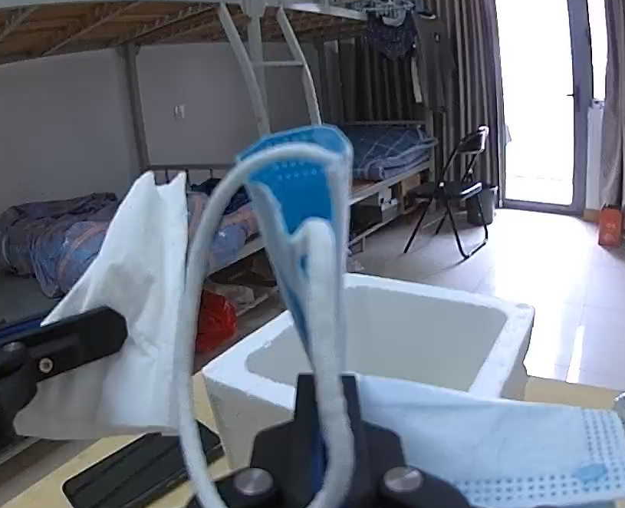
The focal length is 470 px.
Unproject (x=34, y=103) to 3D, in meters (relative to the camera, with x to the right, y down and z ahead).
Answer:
(-1.383, -0.756, 1.965)

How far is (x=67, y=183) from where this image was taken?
86.38 inches

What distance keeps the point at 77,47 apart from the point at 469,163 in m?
2.387

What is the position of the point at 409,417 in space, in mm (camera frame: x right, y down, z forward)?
(26, 44, 121)

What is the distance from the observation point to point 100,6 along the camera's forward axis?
1370mm

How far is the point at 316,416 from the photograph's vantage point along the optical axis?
9.8cm

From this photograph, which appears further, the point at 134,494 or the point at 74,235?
the point at 74,235

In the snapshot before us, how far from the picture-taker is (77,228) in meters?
1.430

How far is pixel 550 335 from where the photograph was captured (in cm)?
182.6

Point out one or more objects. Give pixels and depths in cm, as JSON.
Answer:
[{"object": "blue face mask", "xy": [305, 205], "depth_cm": 10.1}]

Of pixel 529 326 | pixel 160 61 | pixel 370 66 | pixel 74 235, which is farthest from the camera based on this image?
pixel 370 66

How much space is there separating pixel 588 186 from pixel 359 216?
1.821 metres

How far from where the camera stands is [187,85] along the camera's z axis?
275.6cm

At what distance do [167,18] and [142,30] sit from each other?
231 millimetres

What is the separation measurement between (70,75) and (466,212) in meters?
2.718

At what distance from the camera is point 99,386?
16.0 cm

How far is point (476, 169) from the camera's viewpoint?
3.223 meters

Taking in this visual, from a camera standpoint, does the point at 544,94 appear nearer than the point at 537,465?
No
